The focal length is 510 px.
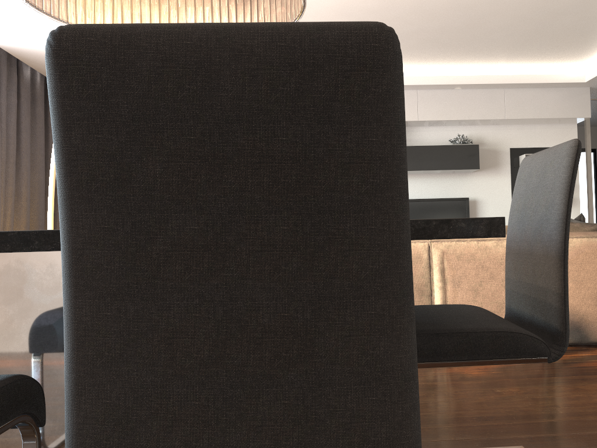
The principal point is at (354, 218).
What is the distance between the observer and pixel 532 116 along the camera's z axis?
665 centimetres

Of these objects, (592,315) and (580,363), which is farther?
(592,315)

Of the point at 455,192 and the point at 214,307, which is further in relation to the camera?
the point at 455,192

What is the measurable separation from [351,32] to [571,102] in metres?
6.90

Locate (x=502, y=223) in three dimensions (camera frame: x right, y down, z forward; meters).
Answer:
(0.29, 0.01, 0.99)

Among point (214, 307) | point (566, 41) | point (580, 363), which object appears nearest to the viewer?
point (214, 307)

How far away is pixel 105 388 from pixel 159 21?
139 cm

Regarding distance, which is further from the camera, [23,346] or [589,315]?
[589,315]

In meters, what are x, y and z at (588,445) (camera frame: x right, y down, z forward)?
(0.78, 0.75, 1.71)

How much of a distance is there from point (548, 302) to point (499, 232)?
0.46 meters

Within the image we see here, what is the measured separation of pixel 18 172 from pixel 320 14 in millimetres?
3541

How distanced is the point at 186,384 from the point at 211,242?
16 centimetres

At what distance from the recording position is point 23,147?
5352 mm

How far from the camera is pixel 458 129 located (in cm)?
699

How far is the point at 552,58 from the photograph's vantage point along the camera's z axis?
6.09m

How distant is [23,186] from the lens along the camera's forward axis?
5358 mm

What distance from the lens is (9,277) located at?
1.39 meters

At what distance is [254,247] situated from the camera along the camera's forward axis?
0.56 meters

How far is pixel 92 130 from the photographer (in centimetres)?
53

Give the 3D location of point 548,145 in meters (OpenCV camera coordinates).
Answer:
(2.67, -1.01, 7.05)

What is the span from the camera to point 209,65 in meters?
0.52

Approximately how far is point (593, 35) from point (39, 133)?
20.0 feet

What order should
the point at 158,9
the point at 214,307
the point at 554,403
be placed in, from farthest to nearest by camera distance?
the point at 554,403 → the point at 158,9 → the point at 214,307
